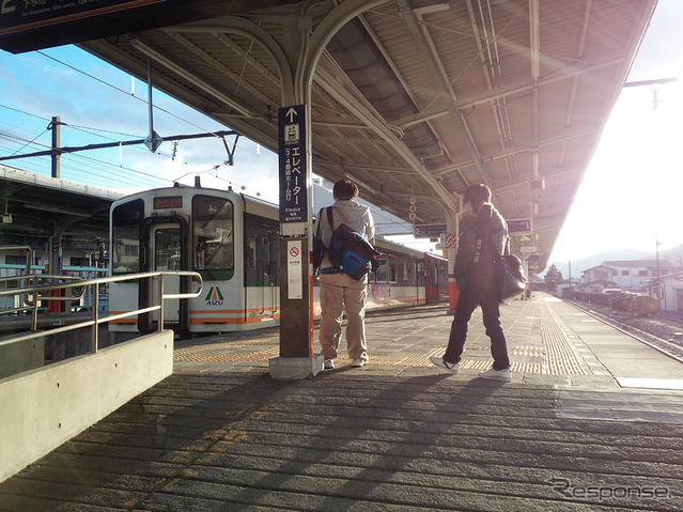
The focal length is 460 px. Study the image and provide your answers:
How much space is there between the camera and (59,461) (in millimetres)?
3030

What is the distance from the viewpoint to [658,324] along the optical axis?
70.5ft

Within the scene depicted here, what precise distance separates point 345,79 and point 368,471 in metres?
6.89

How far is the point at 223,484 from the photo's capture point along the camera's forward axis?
263 cm

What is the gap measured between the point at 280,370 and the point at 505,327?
678cm

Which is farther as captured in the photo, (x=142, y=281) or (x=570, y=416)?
(x=142, y=281)

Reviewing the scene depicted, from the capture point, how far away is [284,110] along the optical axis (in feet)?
15.0

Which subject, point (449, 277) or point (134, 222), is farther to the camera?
point (449, 277)

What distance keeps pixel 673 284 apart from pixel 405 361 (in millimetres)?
43213

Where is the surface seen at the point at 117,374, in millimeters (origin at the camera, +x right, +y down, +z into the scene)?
(-1876, 992, 3852)

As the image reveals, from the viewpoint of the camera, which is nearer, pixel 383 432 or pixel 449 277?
pixel 383 432

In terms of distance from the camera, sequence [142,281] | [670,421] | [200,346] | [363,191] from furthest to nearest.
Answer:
1. [363,191]
2. [142,281]
3. [200,346]
4. [670,421]

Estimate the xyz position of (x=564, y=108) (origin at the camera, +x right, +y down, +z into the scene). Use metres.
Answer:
(4.87, -3.22, 10.04)

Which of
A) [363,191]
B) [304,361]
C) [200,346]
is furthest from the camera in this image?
[363,191]

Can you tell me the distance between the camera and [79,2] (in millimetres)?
4280

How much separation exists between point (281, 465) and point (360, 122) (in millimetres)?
7989

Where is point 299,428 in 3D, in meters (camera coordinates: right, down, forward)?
(-0.29, 1.21, 3.23)

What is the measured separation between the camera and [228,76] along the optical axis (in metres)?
8.22

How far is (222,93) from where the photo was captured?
8.70 m

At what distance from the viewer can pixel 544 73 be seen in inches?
328

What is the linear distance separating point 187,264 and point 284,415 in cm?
602

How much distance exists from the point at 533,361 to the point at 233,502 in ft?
12.3

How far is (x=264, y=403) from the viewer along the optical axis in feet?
11.9
